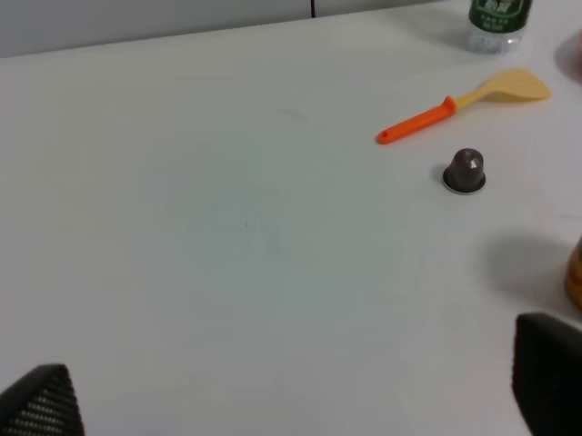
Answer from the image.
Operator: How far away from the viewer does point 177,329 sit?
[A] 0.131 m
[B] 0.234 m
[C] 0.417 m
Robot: [C] 0.417 m
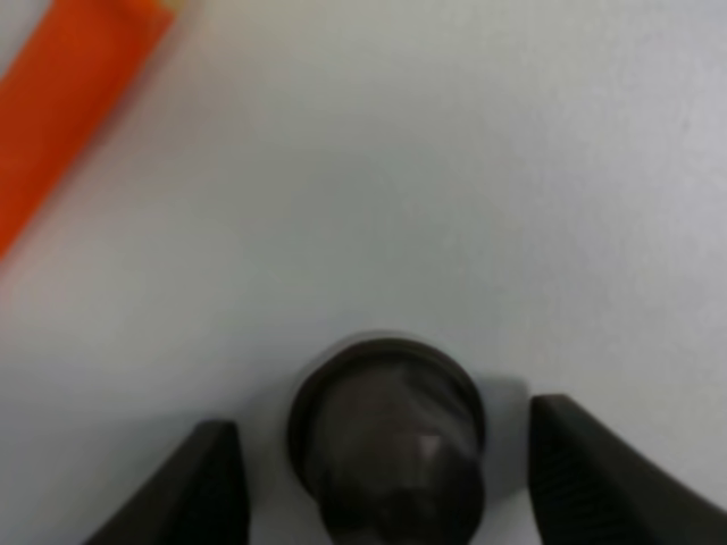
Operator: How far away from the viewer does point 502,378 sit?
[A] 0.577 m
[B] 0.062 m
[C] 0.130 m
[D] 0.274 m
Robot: [C] 0.130 m
